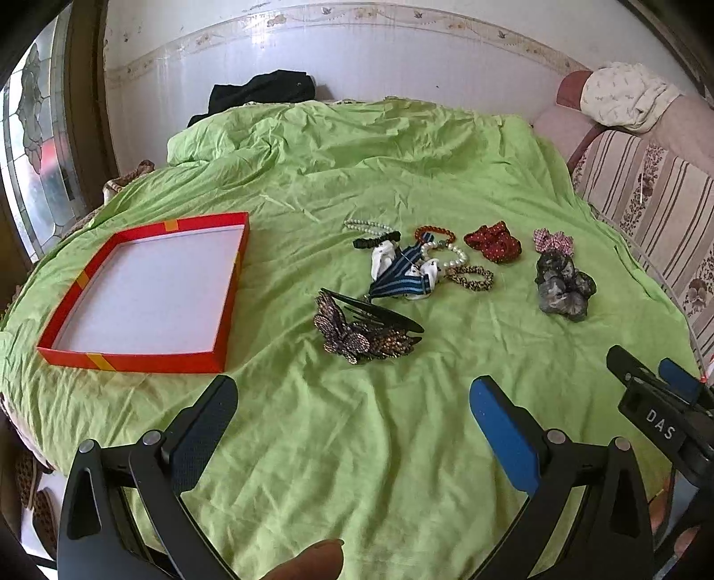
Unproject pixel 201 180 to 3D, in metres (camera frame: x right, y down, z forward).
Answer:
(-0.349, -0.268, 0.514)

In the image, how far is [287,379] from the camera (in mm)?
209

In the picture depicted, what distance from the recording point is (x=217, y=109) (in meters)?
0.617

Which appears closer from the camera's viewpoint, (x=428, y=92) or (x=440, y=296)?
(x=440, y=296)

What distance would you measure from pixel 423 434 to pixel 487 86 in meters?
1.052

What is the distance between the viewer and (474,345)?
0.801 ft

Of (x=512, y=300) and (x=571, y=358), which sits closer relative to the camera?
(x=571, y=358)

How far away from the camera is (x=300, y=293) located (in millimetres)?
292

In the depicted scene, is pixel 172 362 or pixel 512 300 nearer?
pixel 172 362

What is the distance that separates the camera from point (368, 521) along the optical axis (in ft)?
0.429

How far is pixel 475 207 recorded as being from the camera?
1.631 ft

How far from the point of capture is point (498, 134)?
1.738ft

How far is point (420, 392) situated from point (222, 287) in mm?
235

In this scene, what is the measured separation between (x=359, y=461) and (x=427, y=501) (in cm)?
5.5

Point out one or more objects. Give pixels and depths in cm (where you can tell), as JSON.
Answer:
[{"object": "pearl bracelet", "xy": [461, 256]}, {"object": "leopard hair tie", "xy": [472, 276]}, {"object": "striped bow", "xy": [401, 276], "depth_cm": 28.3}, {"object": "green sheet", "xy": [357, 169], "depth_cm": 55.7}, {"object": "shallow red box", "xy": [222, 332], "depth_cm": 22.5}, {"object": "red scrunchie", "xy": [493, 243], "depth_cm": 34.9}]

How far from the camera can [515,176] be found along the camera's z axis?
495 millimetres

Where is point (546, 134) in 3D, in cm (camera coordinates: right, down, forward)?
(64.7, -55.5, 63.3)

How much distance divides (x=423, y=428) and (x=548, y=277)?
0.244m
